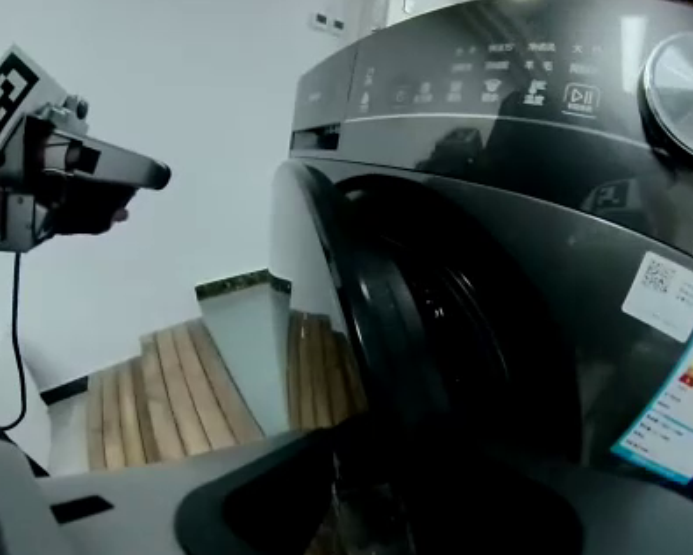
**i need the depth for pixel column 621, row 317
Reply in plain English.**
About 0.091 metres from the camera.

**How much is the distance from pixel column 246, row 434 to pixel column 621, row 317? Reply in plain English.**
Approximately 0.961 metres.

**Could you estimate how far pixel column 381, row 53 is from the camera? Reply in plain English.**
Depth: 0.202 metres.

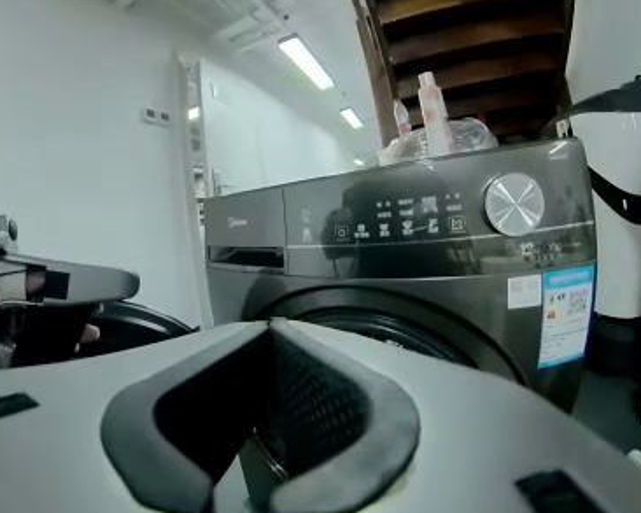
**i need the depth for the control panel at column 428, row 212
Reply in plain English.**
About 0.293 metres from the camera.

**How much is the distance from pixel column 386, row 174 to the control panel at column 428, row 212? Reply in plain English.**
Approximately 0.065 metres.

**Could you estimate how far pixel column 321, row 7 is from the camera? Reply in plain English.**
Depth: 1.604 metres.

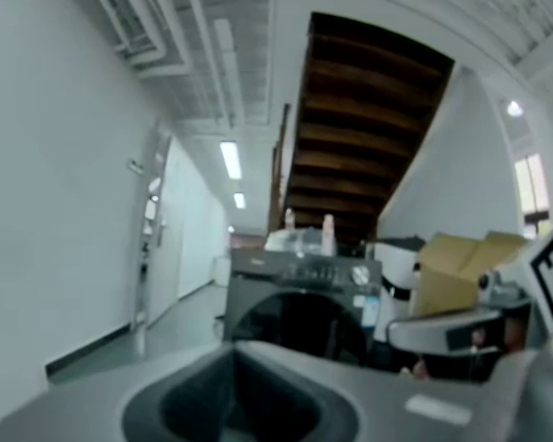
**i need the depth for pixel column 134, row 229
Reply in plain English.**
About 1.418 metres from the camera.

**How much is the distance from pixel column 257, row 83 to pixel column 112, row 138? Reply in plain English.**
Approximately 1.477 metres.

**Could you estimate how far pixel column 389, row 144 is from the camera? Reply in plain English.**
Depth: 1.853 metres.

